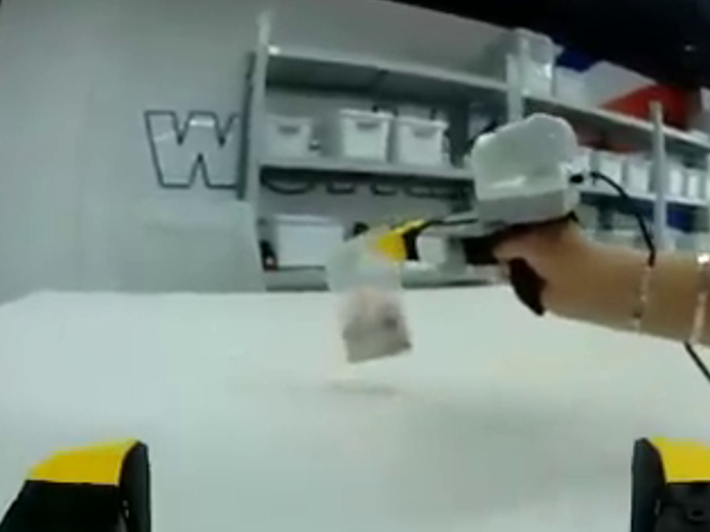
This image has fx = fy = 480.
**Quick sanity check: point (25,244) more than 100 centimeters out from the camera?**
Yes.

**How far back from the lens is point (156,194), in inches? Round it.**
About 119 inches.

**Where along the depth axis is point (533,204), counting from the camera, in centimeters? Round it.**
About 31 centimeters.

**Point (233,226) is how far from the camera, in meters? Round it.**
About 1.54 meters.

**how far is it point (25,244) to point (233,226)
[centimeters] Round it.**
About 204 centimeters.

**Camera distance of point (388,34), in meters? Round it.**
About 3.53 meters.

